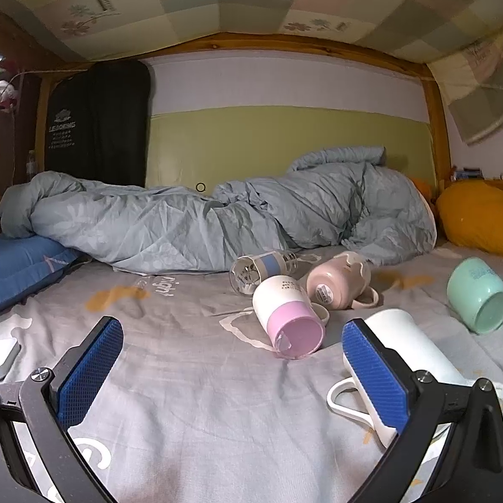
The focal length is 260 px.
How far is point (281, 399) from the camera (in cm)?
20.2
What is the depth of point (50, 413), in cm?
4.8
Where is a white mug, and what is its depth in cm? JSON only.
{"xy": [392, 326], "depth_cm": 18.6}
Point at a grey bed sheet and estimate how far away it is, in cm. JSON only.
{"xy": [197, 420], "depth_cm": 17.8}
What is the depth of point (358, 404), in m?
0.18
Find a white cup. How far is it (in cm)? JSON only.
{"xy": [282, 305], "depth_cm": 29.9}
